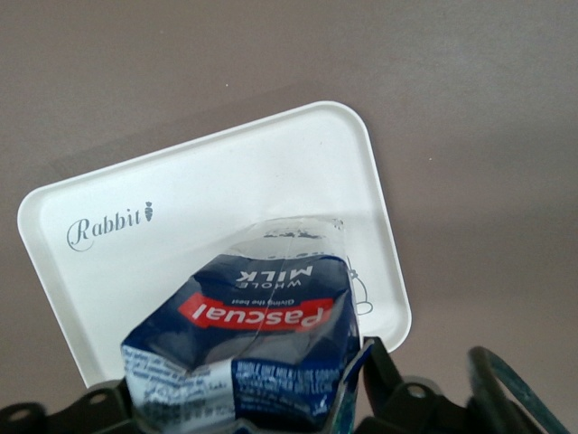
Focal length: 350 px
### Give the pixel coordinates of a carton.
(252, 334)

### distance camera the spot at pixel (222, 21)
26.7 centimeters

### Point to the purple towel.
Not visible

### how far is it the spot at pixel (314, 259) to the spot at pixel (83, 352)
26.3 centimeters

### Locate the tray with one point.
(180, 207)

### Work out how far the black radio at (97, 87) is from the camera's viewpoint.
Not in view

